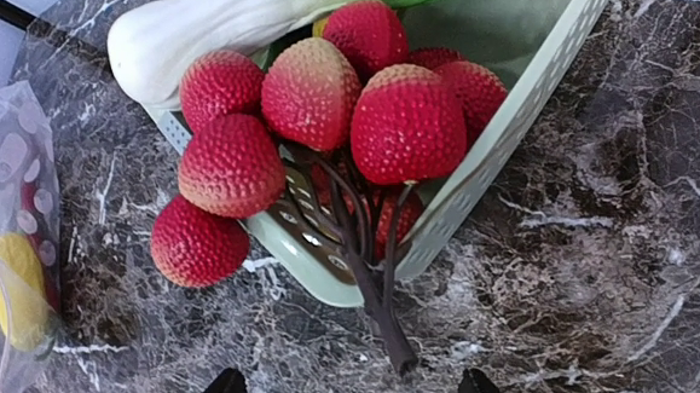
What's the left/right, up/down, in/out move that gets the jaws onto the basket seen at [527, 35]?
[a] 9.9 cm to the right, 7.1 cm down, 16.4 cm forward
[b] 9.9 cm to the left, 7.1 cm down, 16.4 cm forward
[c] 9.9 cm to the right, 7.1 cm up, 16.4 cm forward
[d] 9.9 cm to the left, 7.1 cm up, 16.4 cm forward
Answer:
c
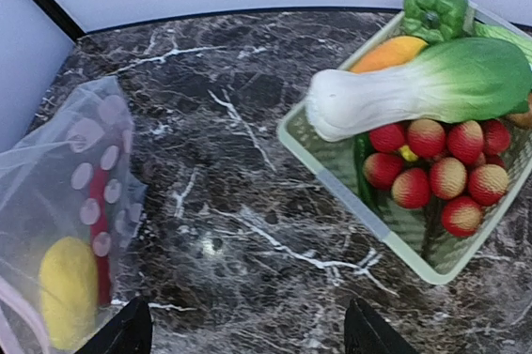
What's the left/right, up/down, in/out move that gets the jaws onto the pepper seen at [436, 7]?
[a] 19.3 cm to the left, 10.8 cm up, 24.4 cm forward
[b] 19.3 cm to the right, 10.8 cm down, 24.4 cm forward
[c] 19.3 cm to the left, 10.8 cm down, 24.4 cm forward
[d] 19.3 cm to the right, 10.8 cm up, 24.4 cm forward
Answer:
d
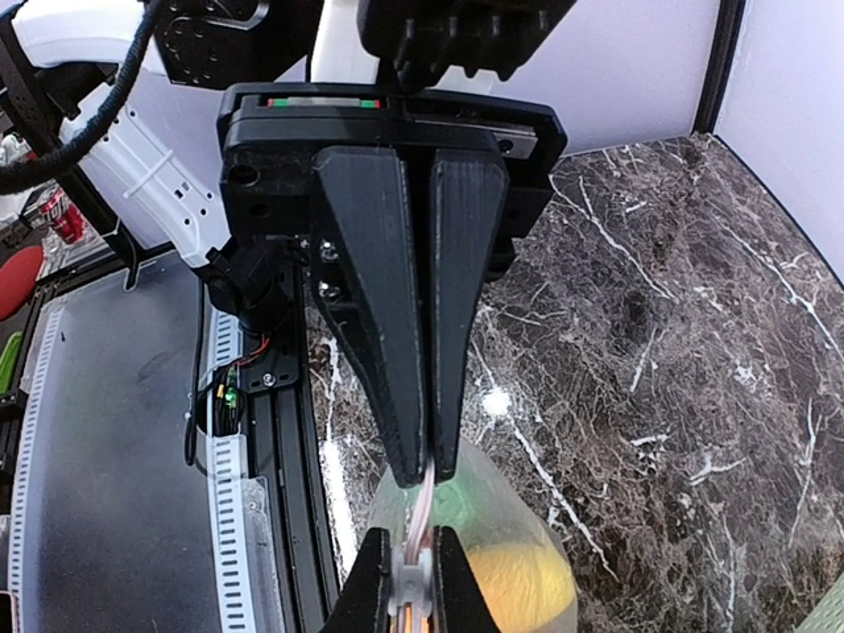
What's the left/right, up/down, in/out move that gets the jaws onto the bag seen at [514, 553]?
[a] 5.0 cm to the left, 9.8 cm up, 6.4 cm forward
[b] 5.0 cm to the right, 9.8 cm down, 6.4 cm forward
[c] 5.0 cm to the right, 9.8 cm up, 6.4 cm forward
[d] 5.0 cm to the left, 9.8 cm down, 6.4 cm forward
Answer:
b
